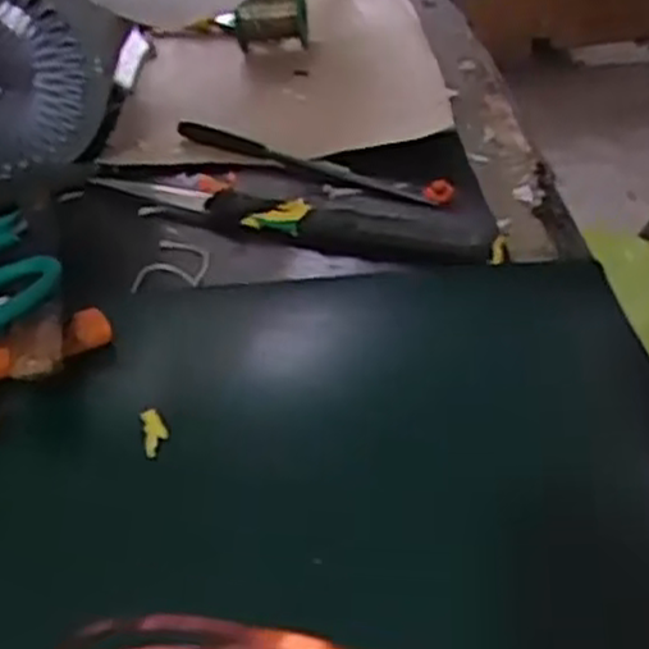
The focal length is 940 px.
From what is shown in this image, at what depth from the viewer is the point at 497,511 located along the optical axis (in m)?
0.381

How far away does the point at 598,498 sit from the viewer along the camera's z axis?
14.67 inches

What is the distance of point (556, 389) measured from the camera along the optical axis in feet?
1.350

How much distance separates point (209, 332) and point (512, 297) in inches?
6.02

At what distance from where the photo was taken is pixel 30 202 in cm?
57.7

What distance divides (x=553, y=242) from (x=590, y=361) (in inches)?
4.93

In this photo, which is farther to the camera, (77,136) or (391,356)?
(77,136)

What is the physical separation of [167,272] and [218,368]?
0.081 meters

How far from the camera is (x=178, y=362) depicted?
0.462m

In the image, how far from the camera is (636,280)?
3.802ft

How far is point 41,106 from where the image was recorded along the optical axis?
61.3 centimetres

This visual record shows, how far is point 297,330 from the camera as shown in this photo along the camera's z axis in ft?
1.547

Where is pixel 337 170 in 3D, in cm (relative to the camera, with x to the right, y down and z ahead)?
(0.8, -10.0, 60.8)

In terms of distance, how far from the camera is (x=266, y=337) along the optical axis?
470 millimetres

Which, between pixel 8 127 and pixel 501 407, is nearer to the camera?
pixel 501 407

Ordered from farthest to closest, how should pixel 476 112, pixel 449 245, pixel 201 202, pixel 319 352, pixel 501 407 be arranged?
pixel 476 112 → pixel 201 202 → pixel 449 245 → pixel 319 352 → pixel 501 407

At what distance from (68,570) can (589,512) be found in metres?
0.216

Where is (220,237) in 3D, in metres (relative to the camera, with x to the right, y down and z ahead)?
(-0.061, -0.051, 0.550)

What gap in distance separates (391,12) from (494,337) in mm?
536

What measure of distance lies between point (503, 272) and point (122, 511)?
22.2 centimetres

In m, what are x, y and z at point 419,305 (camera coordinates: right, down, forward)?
(0.048, -0.010, 0.469)

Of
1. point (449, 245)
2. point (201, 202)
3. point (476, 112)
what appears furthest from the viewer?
point (476, 112)
